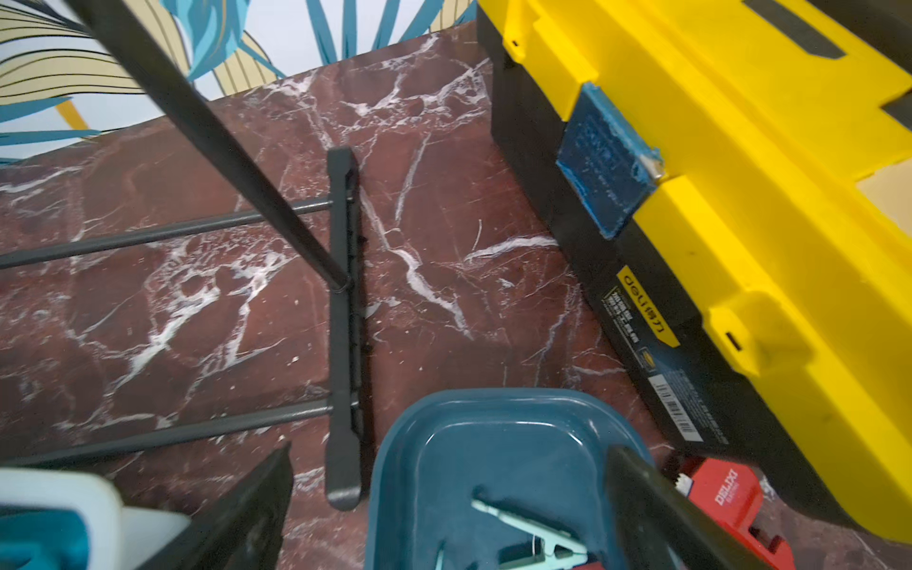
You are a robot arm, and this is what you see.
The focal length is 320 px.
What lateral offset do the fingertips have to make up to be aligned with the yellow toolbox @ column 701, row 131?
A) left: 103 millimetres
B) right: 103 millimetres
B) right: 103 millimetres
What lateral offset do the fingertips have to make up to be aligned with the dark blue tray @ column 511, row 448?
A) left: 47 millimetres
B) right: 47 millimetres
B) right: 47 millimetres
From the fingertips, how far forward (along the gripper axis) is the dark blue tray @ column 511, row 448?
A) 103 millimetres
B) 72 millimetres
A) 103 millimetres
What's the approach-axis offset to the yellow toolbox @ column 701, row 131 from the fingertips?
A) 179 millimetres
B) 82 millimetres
B) 82 millimetres
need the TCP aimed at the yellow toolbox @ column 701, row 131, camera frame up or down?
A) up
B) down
A) up
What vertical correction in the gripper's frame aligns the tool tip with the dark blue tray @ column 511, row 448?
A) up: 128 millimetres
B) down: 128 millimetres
B) down: 128 millimetres
